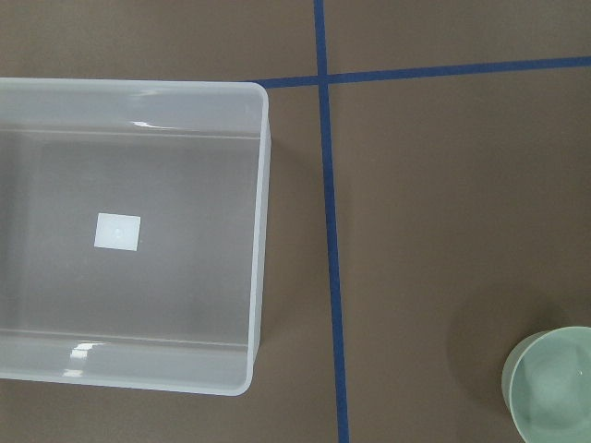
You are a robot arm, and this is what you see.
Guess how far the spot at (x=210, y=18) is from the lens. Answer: Around 45.5 cm.
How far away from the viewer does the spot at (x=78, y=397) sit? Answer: Around 42.6 cm.
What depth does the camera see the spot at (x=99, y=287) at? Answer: Around 43.4 cm.
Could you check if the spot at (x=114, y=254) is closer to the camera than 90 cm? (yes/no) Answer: Yes.
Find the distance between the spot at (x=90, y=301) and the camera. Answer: Around 43.3 cm.
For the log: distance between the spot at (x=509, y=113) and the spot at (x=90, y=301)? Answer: Around 46.0 cm.
